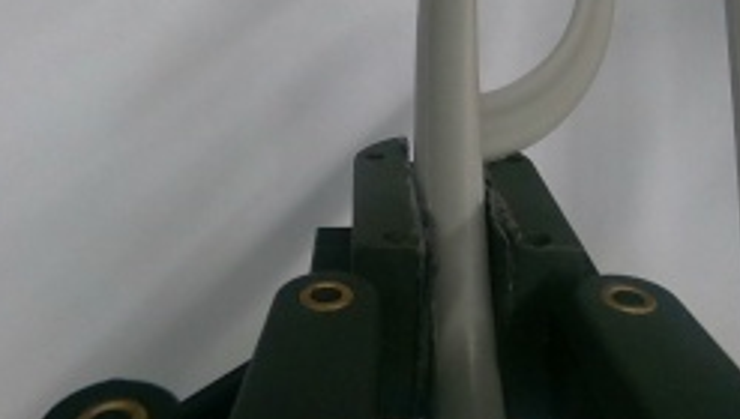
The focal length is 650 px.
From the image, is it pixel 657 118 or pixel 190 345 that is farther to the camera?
pixel 657 118

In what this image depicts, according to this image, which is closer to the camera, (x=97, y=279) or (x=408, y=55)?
(x=97, y=279)

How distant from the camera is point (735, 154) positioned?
20.6 cm

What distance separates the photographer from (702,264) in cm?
18.9

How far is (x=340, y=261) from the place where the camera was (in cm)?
8.9

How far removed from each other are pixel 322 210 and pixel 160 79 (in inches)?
2.52

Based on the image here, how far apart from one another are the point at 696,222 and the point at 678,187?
12 millimetres

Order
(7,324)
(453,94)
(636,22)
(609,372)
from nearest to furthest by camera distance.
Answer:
(609,372), (453,94), (7,324), (636,22)

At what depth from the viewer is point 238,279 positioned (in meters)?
0.171

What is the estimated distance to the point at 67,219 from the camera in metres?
0.172

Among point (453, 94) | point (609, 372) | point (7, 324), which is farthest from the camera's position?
point (7, 324)

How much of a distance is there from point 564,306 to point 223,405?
0.038 m

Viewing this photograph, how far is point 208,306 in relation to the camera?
16.7 centimetres

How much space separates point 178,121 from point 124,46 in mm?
32

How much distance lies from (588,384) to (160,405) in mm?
41

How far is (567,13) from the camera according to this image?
0.223 meters

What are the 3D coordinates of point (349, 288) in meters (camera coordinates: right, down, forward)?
(-0.002, 0.009, 0.075)

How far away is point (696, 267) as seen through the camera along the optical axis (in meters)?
0.188

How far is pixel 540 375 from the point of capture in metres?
0.079

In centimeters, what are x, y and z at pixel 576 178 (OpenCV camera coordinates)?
(6.3, -1.0, 19.6)

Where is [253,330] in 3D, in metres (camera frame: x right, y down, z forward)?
(-0.029, 0.030, 0.166)

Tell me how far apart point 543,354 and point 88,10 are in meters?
0.181
